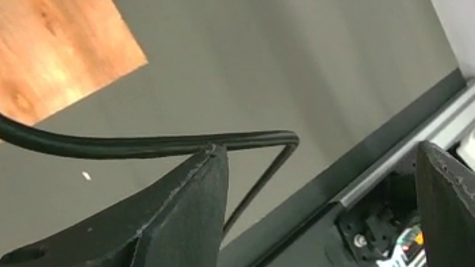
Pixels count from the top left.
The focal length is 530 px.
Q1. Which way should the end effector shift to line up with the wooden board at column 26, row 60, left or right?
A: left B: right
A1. A: left

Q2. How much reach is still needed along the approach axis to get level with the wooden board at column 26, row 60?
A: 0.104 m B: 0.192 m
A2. B: 0.192 m

